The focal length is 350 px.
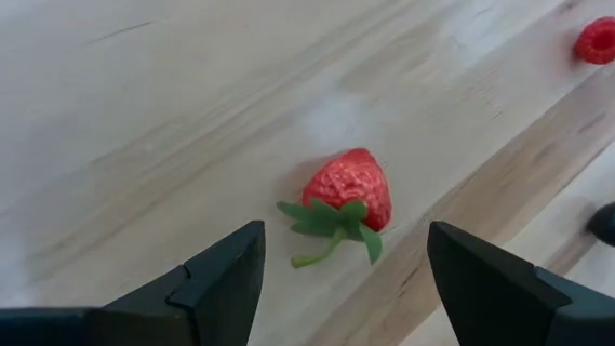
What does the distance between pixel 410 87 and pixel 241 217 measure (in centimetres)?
9.1

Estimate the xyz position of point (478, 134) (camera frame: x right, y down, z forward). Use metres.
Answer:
(0.083, -0.019, 0.167)

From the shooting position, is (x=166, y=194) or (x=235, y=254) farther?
(x=166, y=194)

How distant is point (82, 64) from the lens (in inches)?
4.47

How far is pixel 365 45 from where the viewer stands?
0.476 ft

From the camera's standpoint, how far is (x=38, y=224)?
112mm

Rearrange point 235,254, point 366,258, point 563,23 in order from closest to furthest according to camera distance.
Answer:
point 235,254 → point 366,258 → point 563,23

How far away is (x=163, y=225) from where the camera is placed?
0.405 feet

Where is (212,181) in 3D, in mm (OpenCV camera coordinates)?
(-34, 3, 128)

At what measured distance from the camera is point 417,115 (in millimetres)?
155

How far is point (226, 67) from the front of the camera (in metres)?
0.128

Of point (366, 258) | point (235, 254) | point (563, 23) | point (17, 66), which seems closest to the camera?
point (235, 254)

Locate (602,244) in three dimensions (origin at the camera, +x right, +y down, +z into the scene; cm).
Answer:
(18.0, 4.4, 20.3)

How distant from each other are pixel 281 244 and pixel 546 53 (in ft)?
0.558

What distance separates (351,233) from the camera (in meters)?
0.137

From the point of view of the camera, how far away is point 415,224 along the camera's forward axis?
0.157 meters

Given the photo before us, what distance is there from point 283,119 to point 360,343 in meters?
0.102

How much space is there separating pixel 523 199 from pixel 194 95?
0.553 ft

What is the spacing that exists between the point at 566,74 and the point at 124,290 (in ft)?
0.769

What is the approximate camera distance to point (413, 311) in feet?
0.523

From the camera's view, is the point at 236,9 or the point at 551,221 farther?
the point at 551,221

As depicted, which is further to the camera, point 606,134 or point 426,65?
point 606,134

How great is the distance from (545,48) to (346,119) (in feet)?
0.405
